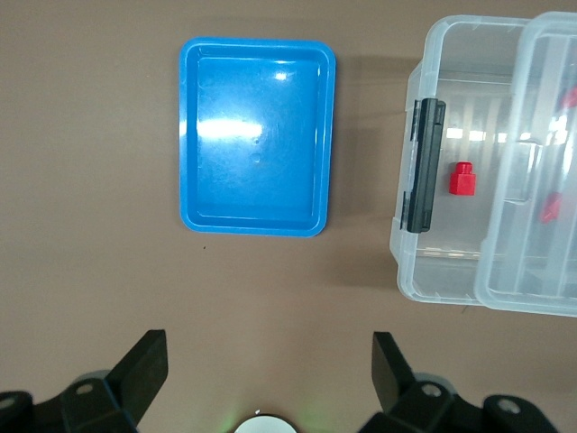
Point (413, 387) or point (251, 416), which one's closer?
Point (413, 387).
Which is nearer to us in this shot, point (165, 391) or point (389, 365)?
Point (389, 365).
I'd like to know the distance between point (492, 328) and point (72, 269). Give it in centimeters. Round it. Spell it out.
Eighty-four centimetres.
Identify the one closer to the camera: point (418, 410) or point (72, 269).
Point (418, 410).
How far is point (492, 328) from where the picture was taken (centimeters)? Round it. Spell it out.
Sixty-nine centimetres.
